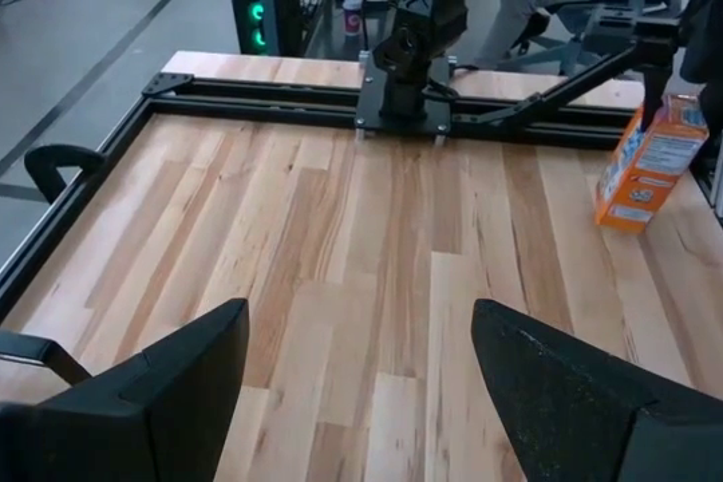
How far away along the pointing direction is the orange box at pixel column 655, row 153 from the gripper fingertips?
30.9cm
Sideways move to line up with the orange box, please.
29.4cm to the right
